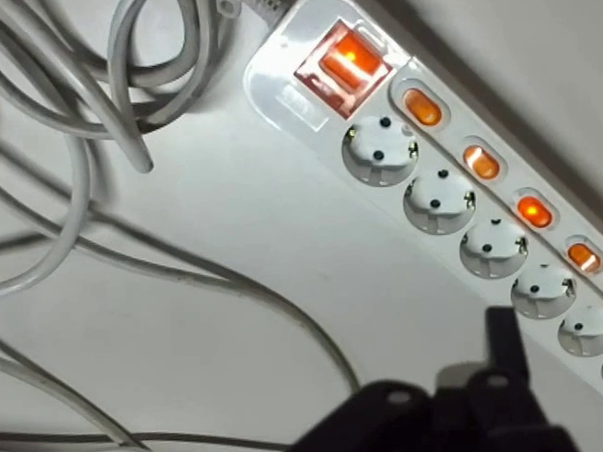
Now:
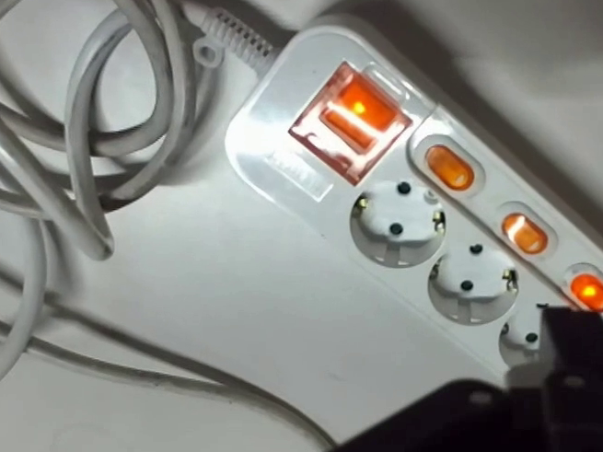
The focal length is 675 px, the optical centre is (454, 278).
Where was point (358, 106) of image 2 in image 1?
[350, 54]
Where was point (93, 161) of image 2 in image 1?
[130, 91]
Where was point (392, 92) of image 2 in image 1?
[377, 45]
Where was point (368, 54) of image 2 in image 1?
[358, 13]
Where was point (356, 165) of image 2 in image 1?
[347, 102]
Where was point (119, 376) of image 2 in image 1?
[148, 270]
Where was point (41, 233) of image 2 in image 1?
[85, 150]
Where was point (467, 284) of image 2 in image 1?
[435, 202]
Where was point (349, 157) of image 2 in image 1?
[341, 96]
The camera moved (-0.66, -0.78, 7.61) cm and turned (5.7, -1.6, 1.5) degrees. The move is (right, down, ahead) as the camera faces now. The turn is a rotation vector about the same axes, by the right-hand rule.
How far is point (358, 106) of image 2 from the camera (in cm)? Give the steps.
Same point in image 1: (350, 54)
Lens distortion: small
Corrected for the turn = (350, 54) rotated by (-5.7, 1.6, -1.5) degrees = (367, 130)
Shift in y = 130 - 106 = 24 px
Pixels from centre = 130 - 278 = -148 px
Depth = (focal length × move down - pixels from centre × move ahead) / shift = (675 × (-0.78) - (-148) × 7.61) / 24 = (-526.5 - (-1126.28)) / 24 = 599.78 / 24 = 25.0 cm
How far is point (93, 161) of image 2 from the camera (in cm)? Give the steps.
Same point in image 1: (130, 91)
Lens distortion: small
Corrected for the turn = (130, 91) rotated by (-5.7, 1.6, -1.5) degrees = (156, 171)
Shift in x = 156 - 93 = 63 px
Pixels from centre = 156 - 454 = -298 px
Depth = (focal length × move right - pixels from centre × move ahead) / shift = (675 × (-0.66) - (-298) × 7.61) / 63 = (-445.5 - (-2267.78)) / 63 = 1822.28 / 63 = 28.9 cm
